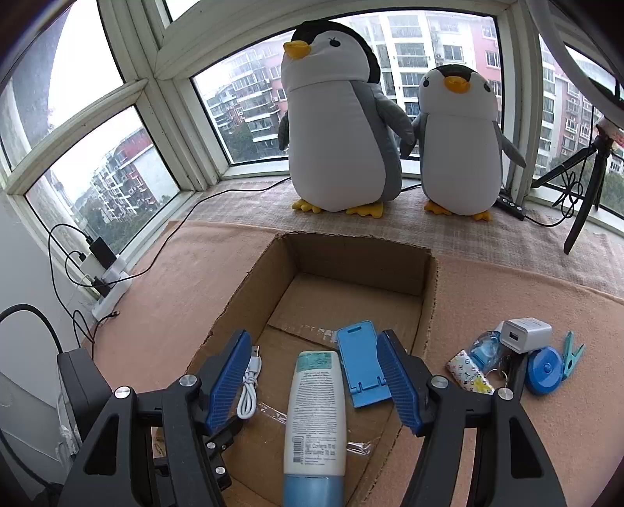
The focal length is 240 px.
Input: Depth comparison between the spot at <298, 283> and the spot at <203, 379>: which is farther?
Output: spot at <298, 283>
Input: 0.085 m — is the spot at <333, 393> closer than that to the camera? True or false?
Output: False.
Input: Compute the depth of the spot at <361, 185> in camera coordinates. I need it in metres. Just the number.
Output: 0.320
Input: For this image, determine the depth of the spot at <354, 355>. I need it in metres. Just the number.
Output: 0.205
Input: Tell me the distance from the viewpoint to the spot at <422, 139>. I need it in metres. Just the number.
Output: 0.261
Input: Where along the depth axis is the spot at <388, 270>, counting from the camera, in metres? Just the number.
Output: 0.232
